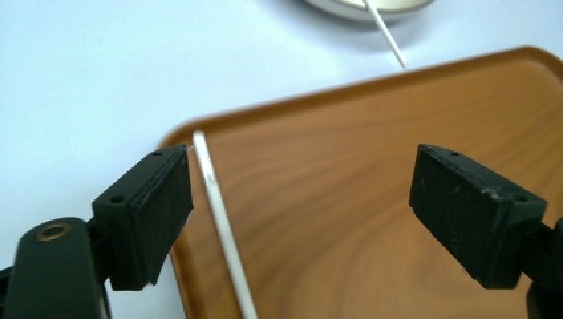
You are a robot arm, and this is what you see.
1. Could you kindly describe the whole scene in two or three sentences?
A brown tray with rounded corners sits on a pale surface, with a slim white stick lying along its left side. At the top edge, part of a round, light-coloured dish is visible with another thin white stick by it. Two black gripper fingers come into view from the left and right.
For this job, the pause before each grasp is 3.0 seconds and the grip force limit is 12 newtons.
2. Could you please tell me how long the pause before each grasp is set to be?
3.0 seconds
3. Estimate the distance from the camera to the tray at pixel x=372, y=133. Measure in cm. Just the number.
20.6
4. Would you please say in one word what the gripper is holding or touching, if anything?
Nothing
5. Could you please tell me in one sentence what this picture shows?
A gripper's two black fingers are open above a brown tray with a thin white stick in it, on a pale surface.
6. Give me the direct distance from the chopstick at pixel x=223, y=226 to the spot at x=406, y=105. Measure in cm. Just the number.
16.5
